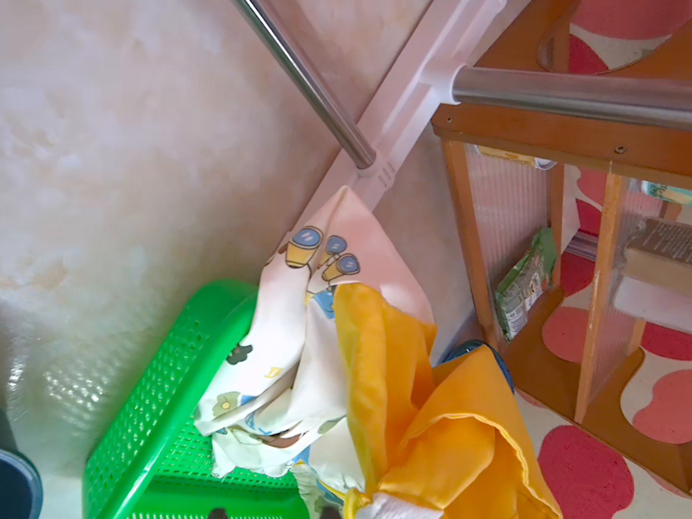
Looking through the camera, the spot at (50, 513) is about 26.9 cm away.
Comparing the spot at (40, 50) and the spot at (258, 119), the more distant object is the spot at (258, 119).
The range from the camera to the spot at (529, 402) is 80.8 cm.
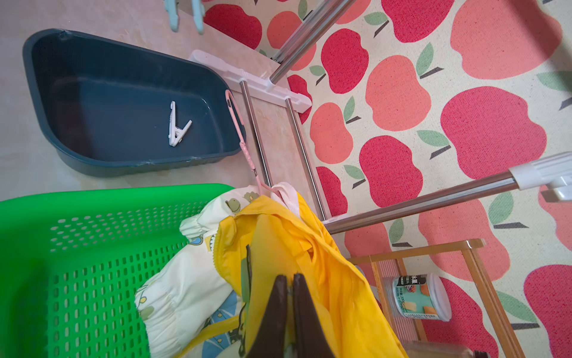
Looking through the camera, the spot at (414, 279) is about 36.6 cm away.
Comparing the spot at (250, 178) and the spot at (374, 56), the more distant object is the spot at (374, 56).
The range from the camera to the spot at (64, 21) is 28.6 cm.
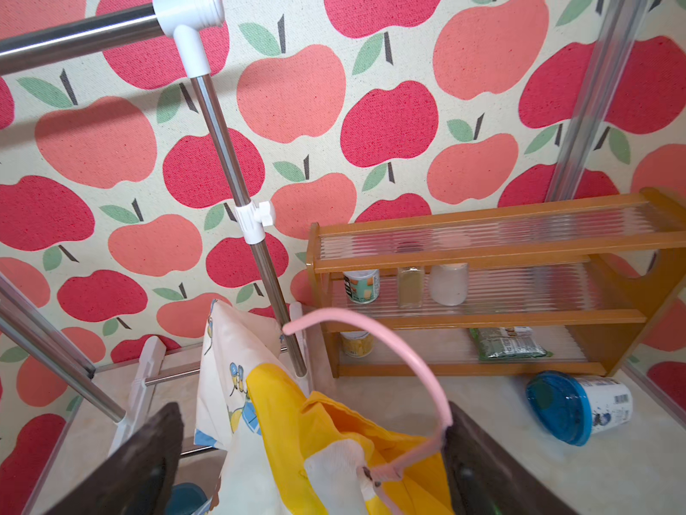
Looking through the camera, the spot at (139, 443) is about 7.0 cm away.
Comparing the spot at (251, 29) and the spot at (552, 384), the more distant object is the spot at (552, 384).
The range from the camera to the spot at (637, 299) is 48.0 cm.
